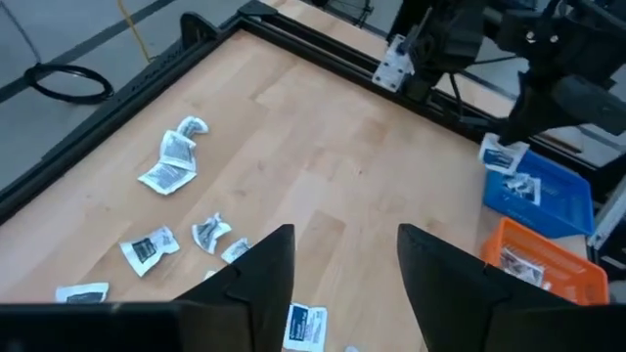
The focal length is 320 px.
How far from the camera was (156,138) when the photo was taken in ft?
1.462

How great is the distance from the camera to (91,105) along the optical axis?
1412mm

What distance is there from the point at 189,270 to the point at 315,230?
16.2 centimetres

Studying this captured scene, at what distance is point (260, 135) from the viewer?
1.610 ft

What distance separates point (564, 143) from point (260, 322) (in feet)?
2.493

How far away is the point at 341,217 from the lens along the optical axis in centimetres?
44.5

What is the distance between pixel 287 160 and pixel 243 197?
0.089 m

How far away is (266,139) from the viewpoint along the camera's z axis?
1.604 ft

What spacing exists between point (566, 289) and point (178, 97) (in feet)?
2.093

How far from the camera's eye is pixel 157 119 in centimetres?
46.3

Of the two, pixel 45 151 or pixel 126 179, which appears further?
pixel 45 151

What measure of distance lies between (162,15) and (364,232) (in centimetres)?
204.9

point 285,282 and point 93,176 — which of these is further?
point 93,176

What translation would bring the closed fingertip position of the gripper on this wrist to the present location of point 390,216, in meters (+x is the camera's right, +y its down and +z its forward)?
(0.100, 0.036, 0.354)

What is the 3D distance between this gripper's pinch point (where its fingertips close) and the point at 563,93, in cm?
25.9

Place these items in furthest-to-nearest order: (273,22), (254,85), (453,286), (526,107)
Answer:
(273,22) → (254,85) → (526,107) → (453,286)

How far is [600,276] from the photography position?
41.5 centimetres

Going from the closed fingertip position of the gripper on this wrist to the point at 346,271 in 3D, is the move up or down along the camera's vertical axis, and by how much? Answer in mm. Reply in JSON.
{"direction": "down", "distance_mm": 98}

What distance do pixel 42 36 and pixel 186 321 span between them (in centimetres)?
219.0

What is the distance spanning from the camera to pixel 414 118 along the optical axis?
23.18 inches

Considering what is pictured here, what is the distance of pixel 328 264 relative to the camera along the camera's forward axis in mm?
403

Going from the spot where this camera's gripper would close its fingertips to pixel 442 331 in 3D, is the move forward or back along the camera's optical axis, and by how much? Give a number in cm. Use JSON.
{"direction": "back", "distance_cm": 3.4}

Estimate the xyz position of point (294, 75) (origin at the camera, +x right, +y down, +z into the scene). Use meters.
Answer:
(-0.038, -0.189, 0.580)

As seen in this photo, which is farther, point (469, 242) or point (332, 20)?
point (332, 20)

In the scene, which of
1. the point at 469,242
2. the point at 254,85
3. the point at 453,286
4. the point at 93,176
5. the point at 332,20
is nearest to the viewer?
the point at 453,286

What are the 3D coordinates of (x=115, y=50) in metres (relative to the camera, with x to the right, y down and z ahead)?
(-1.045, -0.674, 1.642)

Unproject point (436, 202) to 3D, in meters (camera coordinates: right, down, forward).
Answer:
(0.189, 0.037, 0.493)
